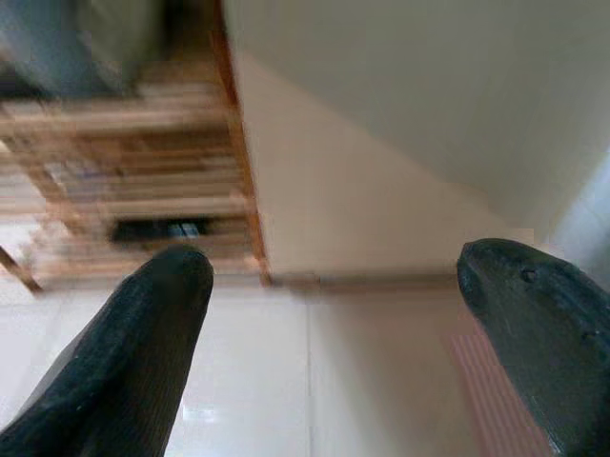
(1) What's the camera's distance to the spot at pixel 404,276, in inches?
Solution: 32.8 inches.
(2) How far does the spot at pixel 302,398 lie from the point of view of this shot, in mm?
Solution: 730 millimetres.
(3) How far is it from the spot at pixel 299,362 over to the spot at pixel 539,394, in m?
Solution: 0.740 metres.
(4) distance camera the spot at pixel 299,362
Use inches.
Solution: 30.3 inches.
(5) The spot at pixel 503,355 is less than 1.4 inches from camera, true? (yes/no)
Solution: No.
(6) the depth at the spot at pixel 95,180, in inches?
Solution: 32.6 inches.
